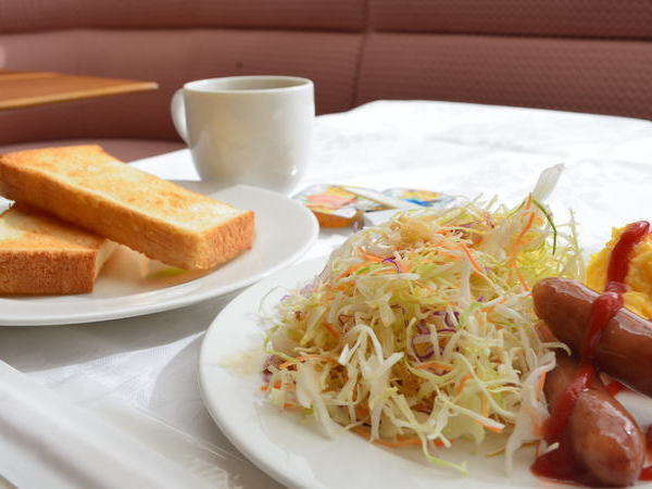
(1) the shredded cabbage salad how wide
Options: 0.111 meters | 0.169 meters | 0.393 meters | 0.258 meters
Solution: 0.111 meters
(2) narrower than 0.04 meters, the white mug?
Options: No | Yes
Solution: No
(3) Which object, the white mug or the sausage at 599,429, has more distance to the camera?
Options: the white mug | the sausage
Solution: the white mug
(4) Would a ruler show the sausage at 599,429 as wider than 0.04 meters?
Options: No | Yes
Solution: No
(5) Along the viewing direction, how far away is the ketchup at 586,368?
Options: 0.407 meters | 0.205 meters
Solution: 0.407 meters
(6) Estimate how far from the lens the shredded cabbage salad is.
Options: 0.666 meters | 0.429 meters | 1.032 meters
Solution: 0.429 meters
